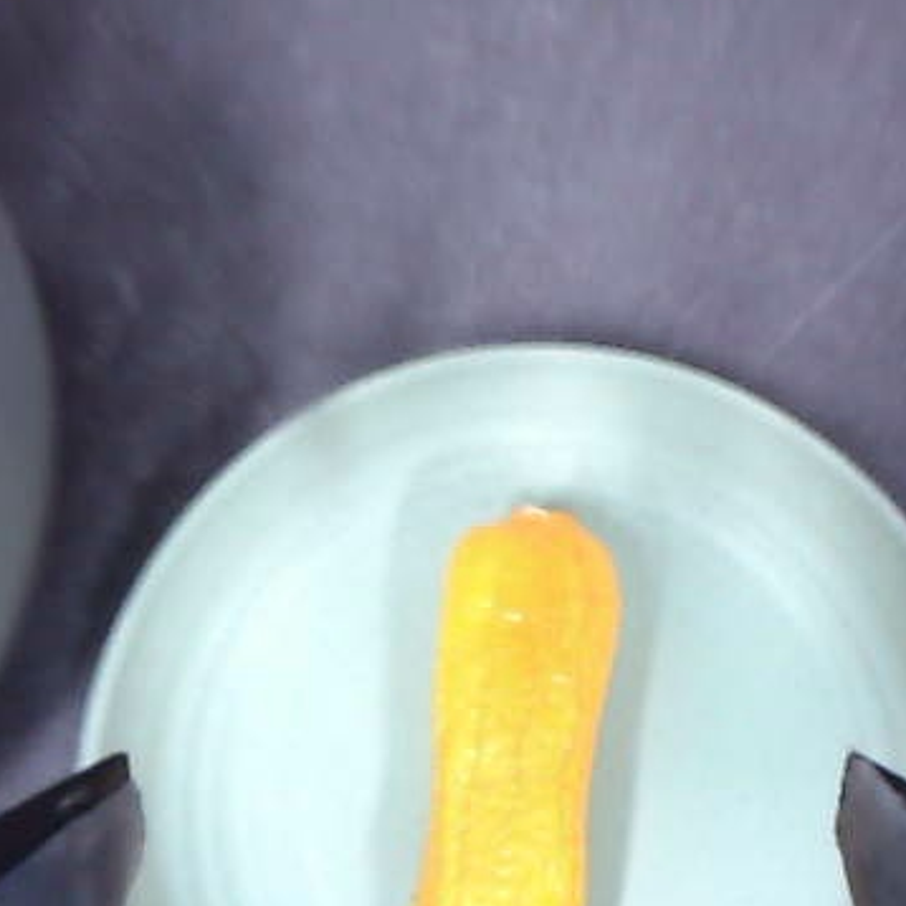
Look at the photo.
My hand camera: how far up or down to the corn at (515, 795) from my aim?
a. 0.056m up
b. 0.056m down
b.
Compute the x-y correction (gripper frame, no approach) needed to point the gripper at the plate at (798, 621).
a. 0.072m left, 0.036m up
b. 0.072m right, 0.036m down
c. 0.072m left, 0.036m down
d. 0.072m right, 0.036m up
b.
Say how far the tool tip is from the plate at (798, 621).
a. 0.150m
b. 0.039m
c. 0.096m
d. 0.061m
a.
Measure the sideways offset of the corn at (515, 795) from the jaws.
0.005m right.
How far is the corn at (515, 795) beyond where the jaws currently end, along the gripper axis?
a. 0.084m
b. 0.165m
a.
